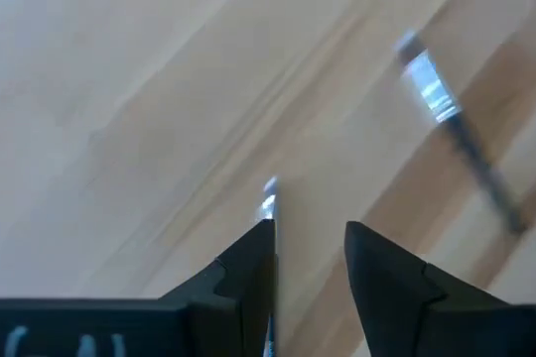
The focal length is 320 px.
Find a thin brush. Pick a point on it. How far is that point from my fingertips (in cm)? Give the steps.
Where the fingertips would meet: at (317, 238), depth: about 11.0 cm
Thin brush: at (445, 107), depth: about 19.1 cm
Forward = object depth - fingertip depth = 19.1 - 11.0 = 8.1 cm
Right of the fingertips: about 8.4 cm
Down from the fingertips: about -6.4 cm
Total distance = sqrt(forward^2 + right^2 + down^2) = sqrt(8.1^2 + 8.4^2 + (-6.4)^2) = 13.3 cm
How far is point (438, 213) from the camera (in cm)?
18.7
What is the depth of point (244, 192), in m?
0.171
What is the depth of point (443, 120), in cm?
19.0
